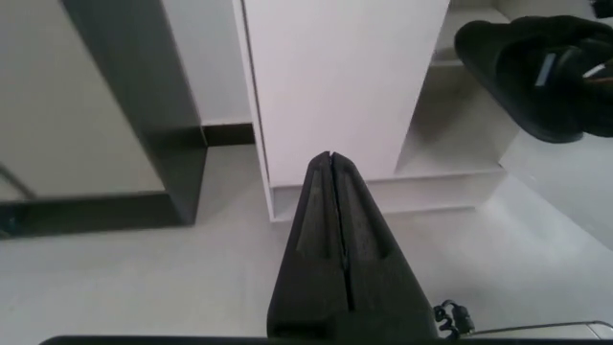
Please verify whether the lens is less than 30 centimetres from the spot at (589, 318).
No
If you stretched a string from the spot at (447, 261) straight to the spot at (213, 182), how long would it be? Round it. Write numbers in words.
Fifty-two centimetres
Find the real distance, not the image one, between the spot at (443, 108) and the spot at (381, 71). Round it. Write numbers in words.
Thirty-four centimetres
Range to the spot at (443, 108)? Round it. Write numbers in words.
Sixty-seven centimetres
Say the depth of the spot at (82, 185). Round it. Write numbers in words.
Fifty centimetres
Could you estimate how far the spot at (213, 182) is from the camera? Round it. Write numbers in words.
Seventy-one centimetres
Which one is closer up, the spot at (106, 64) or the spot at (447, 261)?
The spot at (106, 64)
